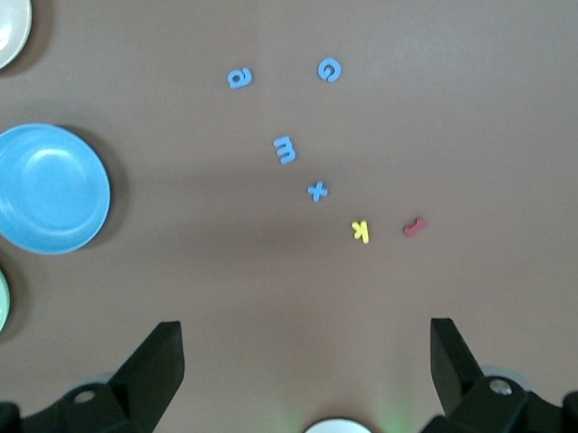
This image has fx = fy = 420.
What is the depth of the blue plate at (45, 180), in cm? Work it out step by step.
Actual span: about 19.8 cm
Opposite edges: (46, 125), (46, 254)
Span in pixels = 254 - 125 = 129 px
Depth = focal length * actual span / span in pixels = 420 * 19.8 / 129 = 64.5 cm
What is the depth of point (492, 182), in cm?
63.1
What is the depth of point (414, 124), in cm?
61.9
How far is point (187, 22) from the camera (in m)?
0.601
